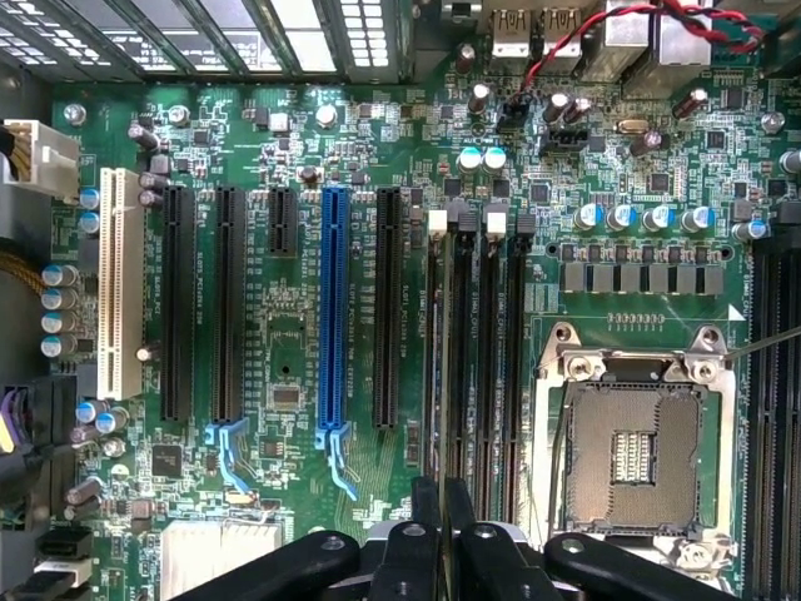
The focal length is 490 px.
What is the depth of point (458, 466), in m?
0.19
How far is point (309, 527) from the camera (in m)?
0.20
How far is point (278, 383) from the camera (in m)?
0.20
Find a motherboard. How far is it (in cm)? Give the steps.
Pixel: (379, 287)
Opposite edges: (61, 332), (747, 323)
Span in pixels = √((747 - 61)² + (332 - 323)²) = 686 px
Physical span ≈ 26.9 cm
Depth = focal length × physical span / span in pixels = 490 × 26.9 / 686 = 19.2 cm
